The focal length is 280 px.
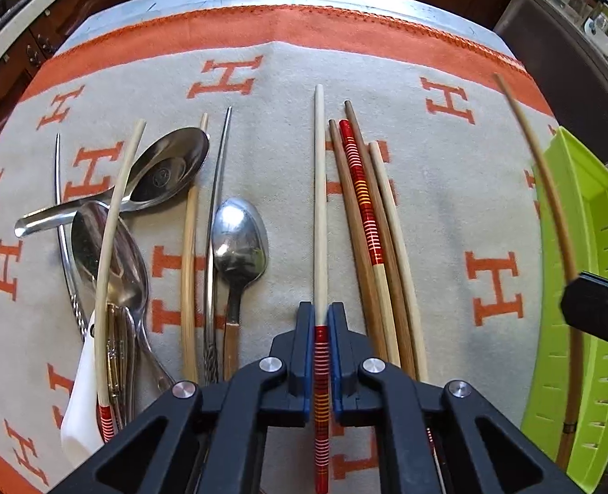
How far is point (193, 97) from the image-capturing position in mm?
160

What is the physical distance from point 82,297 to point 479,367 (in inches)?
9.09

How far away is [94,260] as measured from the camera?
10.8 cm

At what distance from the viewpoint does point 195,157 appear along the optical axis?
0.439ft

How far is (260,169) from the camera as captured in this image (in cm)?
14.8

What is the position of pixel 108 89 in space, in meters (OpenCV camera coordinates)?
(-0.167, -0.130, 0.161)

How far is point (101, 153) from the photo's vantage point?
0.474 ft

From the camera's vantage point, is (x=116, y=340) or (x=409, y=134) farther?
(x=409, y=134)

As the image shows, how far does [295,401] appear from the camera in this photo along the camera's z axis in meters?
0.069

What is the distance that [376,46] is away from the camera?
19.1 centimetres

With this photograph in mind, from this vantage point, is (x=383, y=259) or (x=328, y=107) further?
(x=328, y=107)

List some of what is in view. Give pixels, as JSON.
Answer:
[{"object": "white ceramic spoon", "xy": [80, 391]}, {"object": "green tray", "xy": [601, 224]}]

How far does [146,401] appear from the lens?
0.109m

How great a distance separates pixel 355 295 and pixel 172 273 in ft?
0.302

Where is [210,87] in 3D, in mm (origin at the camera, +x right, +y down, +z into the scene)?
(-66, -111, 163)

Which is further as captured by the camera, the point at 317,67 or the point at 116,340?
the point at 317,67

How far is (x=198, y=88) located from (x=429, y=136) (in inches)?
6.48

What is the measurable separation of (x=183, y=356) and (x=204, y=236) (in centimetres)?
6.0
